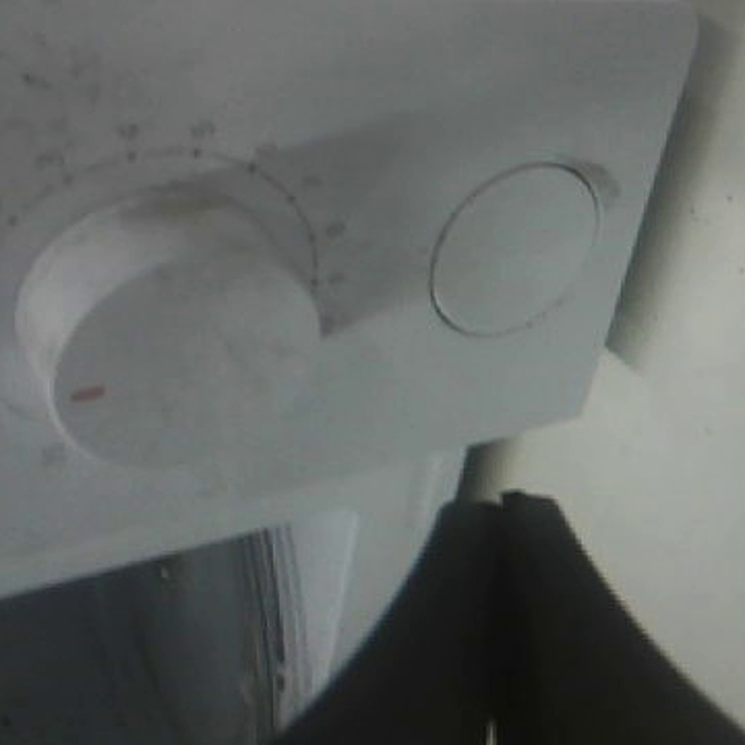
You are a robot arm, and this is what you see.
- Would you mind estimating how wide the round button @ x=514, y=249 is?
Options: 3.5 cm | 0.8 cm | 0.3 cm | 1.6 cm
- 3.5 cm
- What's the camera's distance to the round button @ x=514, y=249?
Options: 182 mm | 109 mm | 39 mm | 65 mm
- 182 mm
